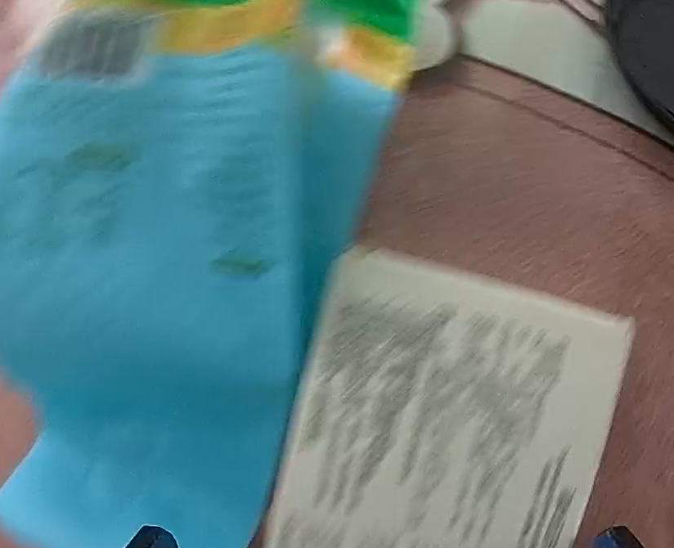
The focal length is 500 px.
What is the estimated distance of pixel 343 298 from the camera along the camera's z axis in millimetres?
125

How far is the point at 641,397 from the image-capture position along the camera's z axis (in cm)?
13.0

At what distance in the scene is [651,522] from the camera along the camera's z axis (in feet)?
0.40

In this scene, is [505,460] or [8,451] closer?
[505,460]

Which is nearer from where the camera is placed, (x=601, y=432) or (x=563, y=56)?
(x=601, y=432)

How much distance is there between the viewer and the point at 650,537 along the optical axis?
12.1cm

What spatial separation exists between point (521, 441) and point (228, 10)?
0.437ft

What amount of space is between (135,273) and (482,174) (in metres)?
0.10

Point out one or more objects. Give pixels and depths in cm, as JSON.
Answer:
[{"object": "cream flat box", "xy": [427, 508], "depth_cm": 11.1}]

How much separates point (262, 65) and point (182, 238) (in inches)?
1.81

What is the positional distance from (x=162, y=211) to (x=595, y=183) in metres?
0.13

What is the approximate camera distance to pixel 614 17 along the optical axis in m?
0.14

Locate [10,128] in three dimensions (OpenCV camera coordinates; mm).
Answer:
(-89, -45, 114)

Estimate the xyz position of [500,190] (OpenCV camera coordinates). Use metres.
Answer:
(0.048, -0.027, 0.146)

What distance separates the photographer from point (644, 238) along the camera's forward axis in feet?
0.45

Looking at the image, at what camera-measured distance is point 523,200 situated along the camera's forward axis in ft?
0.47

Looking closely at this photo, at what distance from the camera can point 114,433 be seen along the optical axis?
0.425 ft
